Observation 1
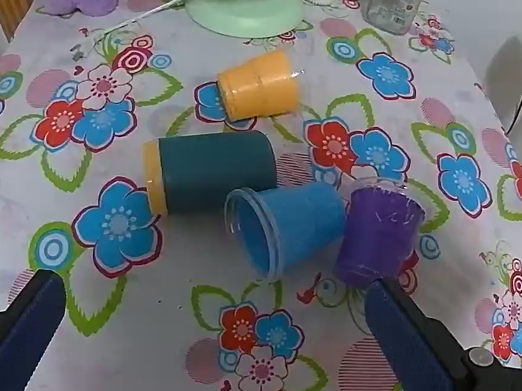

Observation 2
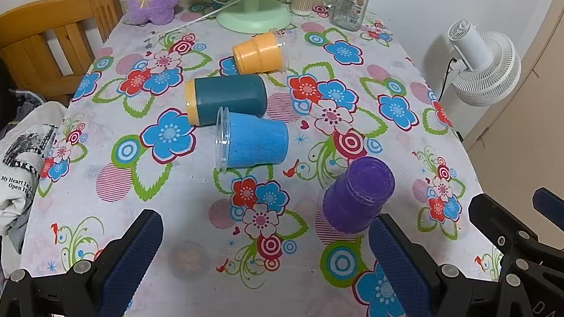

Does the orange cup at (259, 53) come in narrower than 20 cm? yep
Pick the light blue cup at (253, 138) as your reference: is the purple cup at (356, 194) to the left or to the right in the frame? right
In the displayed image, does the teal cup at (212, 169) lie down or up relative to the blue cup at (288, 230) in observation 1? up
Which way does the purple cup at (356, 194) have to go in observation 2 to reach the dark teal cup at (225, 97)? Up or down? up
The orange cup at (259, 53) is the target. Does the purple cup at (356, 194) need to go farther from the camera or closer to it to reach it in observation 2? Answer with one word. farther
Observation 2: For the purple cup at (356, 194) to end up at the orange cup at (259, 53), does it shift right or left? left
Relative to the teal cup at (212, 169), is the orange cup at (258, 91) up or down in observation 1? up
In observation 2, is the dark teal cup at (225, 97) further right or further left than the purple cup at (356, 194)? left
